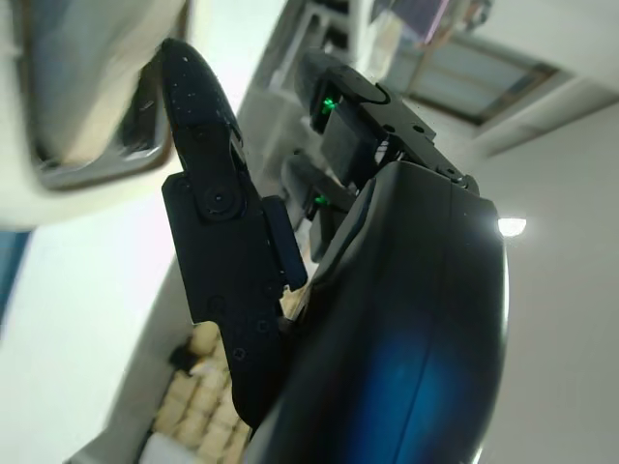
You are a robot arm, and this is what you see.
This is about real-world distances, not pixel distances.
Question: Between point <544, 171> and point <528, 215>, what's the distance?
Answer: approximately 0.52m

Question: I'd like the distance from the camera to point <481, 146>.
Answer: approximately 4.26m

Question: please estimate depth for point <544, 171>
Answer: approximately 3.08m

Question: If I'm looking through this camera, how far away is point <555, 152>?
Answer: approximately 3.03m

Question: Please verify whether the lens is less than 8m from point <427, 96>. Answer yes or no.
Answer: yes

Question: What depth would a depth sensor at the camera report for point <234, 56>?
Answer: approximately 0.48m

Question: Give the depth of point <588, 43> relative to the camera.
Answer: approximately 2.08m

Question: What distance is point <528, 215> from the camera at?
Answer: approximately 3.04m

